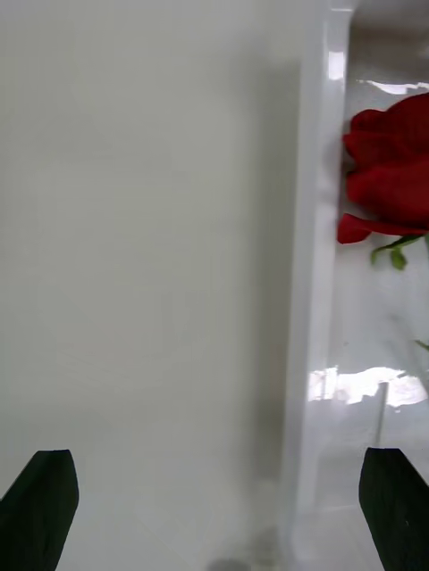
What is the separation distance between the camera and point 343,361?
0.244m

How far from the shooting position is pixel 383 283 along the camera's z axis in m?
0.231

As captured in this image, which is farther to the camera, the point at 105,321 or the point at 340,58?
the point at 105,321

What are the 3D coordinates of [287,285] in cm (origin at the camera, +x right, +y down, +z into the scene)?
(5.0, -0.1, 22.6)

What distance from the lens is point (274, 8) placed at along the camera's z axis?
183mm

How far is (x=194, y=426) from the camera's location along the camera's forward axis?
247 millimetres

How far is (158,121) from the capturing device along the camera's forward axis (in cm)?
19.2

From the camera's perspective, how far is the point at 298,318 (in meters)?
0.231

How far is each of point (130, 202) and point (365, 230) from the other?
5.21 inches

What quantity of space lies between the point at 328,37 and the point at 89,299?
0.607 ft

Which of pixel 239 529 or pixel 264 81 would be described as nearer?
pixel 264 81

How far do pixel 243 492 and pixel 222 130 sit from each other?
0.846 feet

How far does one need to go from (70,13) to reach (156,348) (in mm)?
189

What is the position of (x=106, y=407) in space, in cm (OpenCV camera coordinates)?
(-7.0, 8.1, 23.6)

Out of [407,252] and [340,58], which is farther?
[407,252]

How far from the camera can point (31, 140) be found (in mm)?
188

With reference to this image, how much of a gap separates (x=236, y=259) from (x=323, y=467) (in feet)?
0.588

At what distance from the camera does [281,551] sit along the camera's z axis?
29.0cm

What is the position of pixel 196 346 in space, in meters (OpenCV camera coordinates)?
(-0.009, 0.039, 0.231)

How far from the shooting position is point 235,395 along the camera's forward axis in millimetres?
244

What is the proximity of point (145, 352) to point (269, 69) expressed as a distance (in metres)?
0.183
